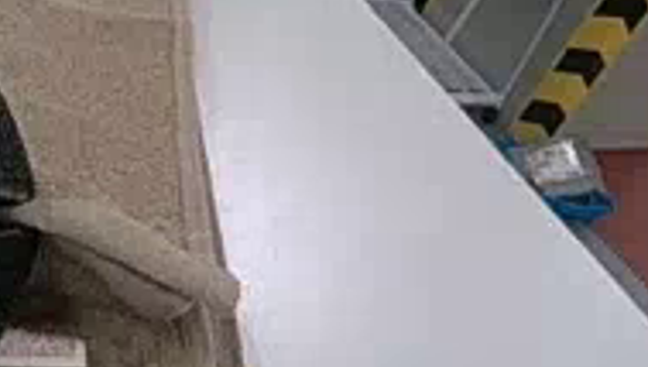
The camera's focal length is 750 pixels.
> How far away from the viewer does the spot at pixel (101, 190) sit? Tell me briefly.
About 272 mm from the camera.
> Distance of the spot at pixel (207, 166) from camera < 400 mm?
yep
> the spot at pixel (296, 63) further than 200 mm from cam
yep
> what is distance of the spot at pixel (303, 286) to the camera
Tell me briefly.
288 mm or so.
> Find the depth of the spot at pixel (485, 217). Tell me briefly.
About 377 mm.
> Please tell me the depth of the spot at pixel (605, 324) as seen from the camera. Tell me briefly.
Approximately 351 mm.
